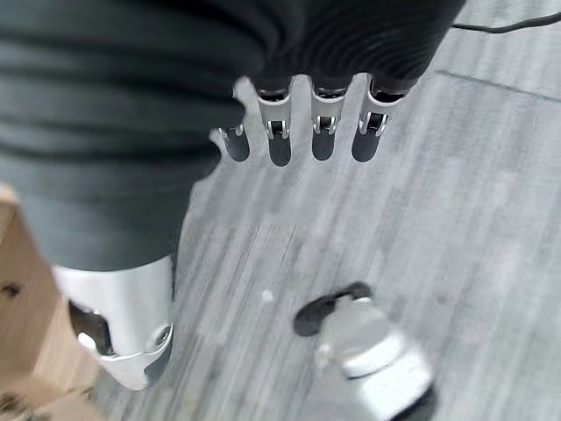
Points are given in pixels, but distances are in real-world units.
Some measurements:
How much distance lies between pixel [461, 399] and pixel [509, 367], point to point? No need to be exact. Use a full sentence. The segment joining pixel [461, 399] and pixel [509, 367] has a length of 0.11 m.
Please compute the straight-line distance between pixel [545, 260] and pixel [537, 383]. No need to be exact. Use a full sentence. A string stretched from pixel [545, 260] to pixel [537, 383] would measure 0.24 m.
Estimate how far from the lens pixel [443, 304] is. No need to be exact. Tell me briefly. The distance between the lens and pixel [443, 304] is 0.58 m.
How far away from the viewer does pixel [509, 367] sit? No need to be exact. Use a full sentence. The estimated depth of pixel [509, 367] from the camera is 0.54 m.
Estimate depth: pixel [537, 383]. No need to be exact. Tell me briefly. Along the camera's viewing axis, pixel [537, 383] is 0.53 m out.
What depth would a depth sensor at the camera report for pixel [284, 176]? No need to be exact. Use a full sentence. From the viewpoint of this photo, pixel [284, 176] is 0.68 m away.
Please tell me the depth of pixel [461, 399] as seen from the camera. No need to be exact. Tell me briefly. In camera coordinates, pixel [461, 399] has a depth of 0.55 m.
